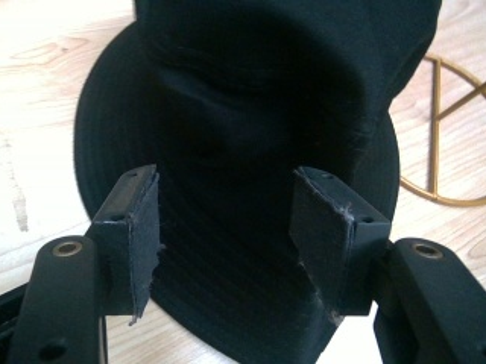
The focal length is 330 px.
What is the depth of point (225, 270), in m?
0.21
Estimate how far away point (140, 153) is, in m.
0.24
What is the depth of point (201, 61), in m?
0.14
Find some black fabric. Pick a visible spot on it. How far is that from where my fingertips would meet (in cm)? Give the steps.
Where the fingertips would meet: at (224, 204), depth ~ 11.4 cm
Black fabric: at (239, 90), depth ~ 13.7 cm
Forward = object depth - fingertip depth = 13.7 - 11.4 = 2.3 cm
Right of the fingertips ~ 0.8 cm
Down from the fingertips ~ -4.6 cm
Straight-line distance = sqrt(forward**2 + right**2 + down**2) = sqrt(2.3**2 + 0.8**2 + (-4.6)**2) = 5.2 cm
